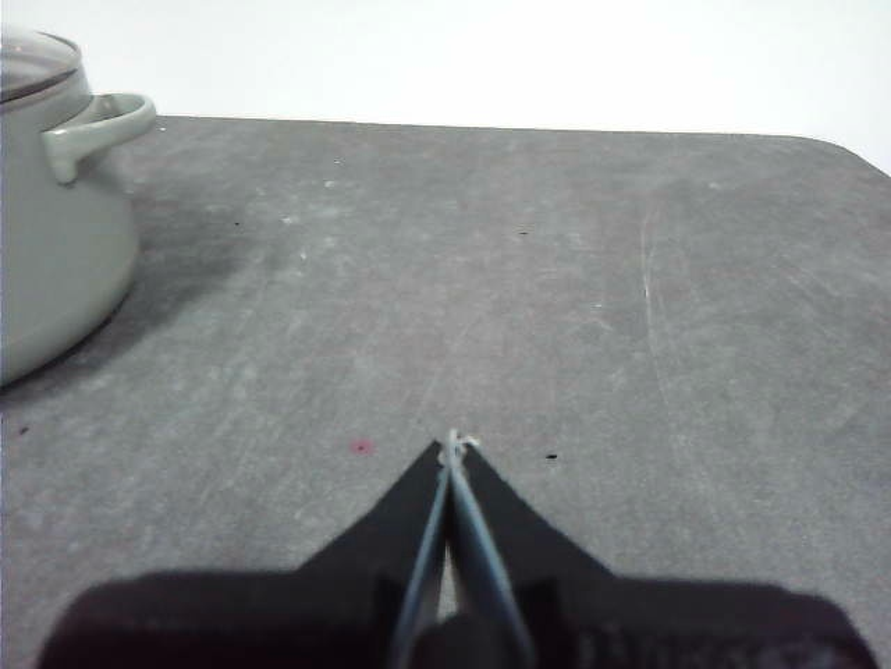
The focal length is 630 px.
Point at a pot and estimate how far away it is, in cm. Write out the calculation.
Pixel: (70, 230)
Endpoints: (77, 50), (77, 340)
Size in pixels = 340 − 50 = 290 px
Real size ≈ 14.8 cm
Depth = focal length × real size ÷ size in pixels = 630 × 14.8 ÷ 290 = 32.2 cm
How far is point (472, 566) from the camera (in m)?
0.10
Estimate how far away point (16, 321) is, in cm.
29.6
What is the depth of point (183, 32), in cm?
67.8
